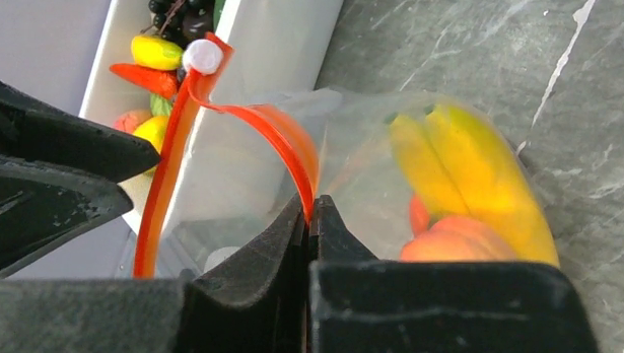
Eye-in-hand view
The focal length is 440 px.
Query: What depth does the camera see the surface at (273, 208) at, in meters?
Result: 0.50 meters.
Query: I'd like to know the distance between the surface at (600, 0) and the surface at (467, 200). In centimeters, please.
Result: 18 centimeters.
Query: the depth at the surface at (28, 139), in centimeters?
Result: 20 centimeters.
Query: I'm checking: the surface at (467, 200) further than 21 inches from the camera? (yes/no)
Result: No.
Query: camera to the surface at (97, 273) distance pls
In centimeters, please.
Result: 77 centimeters.
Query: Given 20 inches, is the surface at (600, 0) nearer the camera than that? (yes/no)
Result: Yes.
